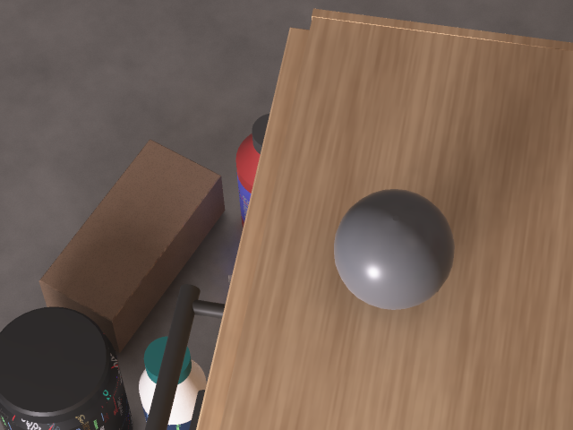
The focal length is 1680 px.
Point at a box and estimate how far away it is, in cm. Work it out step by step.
Location: (135, 242)
Edge pixels: (93, 211), (177, 273)
Span in pixels = sqrt((177 - 93)^2 + (273 - 211)^2) = 104 px
Real span ≈ 8.0 cm
Depth = focal length * real span / span in pixels = 1680 * 8.0 / 104 = 129.2 cm
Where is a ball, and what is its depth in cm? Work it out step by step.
Location: (394, 249)
Edge pixels: (334, 249), (454, 249)
Span in pixels = 454 - 334 = 120 px
Real span ≈ 5.5 cm
Depth = focal length * real span / span in pixels = 1680 * 5.5 / 120 = 77.0 cm
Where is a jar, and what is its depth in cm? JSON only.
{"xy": [60, 374], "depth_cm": 109.4}
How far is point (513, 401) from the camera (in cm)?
77.8
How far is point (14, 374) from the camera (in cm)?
109.5
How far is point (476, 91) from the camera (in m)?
0.869
